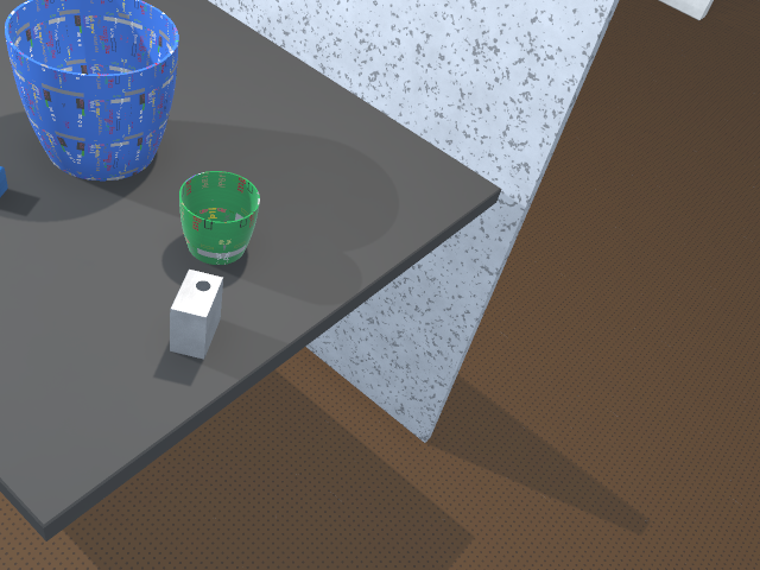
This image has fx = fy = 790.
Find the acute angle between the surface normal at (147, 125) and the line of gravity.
about 81 degrees
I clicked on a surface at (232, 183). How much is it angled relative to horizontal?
about 87 degrees
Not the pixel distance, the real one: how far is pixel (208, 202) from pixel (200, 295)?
about 0.191 m
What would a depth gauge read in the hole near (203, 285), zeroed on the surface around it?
about 0.013 m
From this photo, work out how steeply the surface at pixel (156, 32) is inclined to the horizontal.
about 87 degrees
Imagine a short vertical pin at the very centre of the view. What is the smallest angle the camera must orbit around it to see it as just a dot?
about 45 degrees
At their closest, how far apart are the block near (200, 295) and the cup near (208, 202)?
about 0.069 m
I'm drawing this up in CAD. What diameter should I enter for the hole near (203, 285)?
about 0.016 m
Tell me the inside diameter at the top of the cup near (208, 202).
about 0.089 m
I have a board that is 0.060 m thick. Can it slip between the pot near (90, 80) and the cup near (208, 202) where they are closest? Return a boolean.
true
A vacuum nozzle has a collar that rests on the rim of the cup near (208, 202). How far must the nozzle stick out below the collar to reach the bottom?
about 0.078 m
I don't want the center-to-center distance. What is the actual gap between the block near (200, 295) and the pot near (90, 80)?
about 0.222 m
